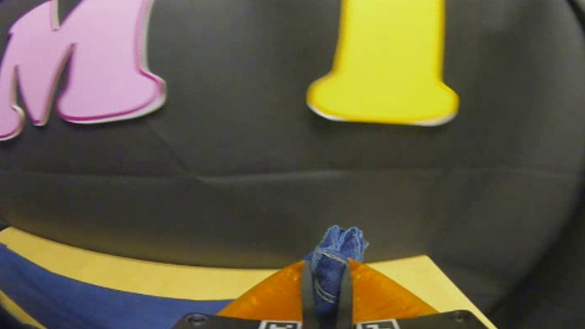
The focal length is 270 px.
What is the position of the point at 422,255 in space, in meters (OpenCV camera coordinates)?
(0.229, 0.188, 0.409)

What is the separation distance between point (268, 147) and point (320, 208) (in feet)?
0.397

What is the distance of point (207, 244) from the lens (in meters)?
0.378

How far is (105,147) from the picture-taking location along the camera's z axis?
0.966 feet

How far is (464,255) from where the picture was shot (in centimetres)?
41.7

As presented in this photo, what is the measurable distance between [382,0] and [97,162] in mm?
444

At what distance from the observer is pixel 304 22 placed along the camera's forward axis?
0.258 m

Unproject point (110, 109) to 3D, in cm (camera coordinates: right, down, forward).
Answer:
(-23.4, -7.7, 27.4)

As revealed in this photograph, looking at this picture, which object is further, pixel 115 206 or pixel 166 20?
pixel 115 206

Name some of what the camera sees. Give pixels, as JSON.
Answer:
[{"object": "jeans", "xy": [335, 254]}]

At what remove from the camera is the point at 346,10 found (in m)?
0.252

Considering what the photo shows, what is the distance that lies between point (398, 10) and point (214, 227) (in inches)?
16.09

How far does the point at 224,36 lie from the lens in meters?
0.259

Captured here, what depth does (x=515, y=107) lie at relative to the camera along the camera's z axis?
0.297 meters

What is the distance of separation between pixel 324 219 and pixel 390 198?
0.100 metres

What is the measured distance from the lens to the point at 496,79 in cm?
28.3
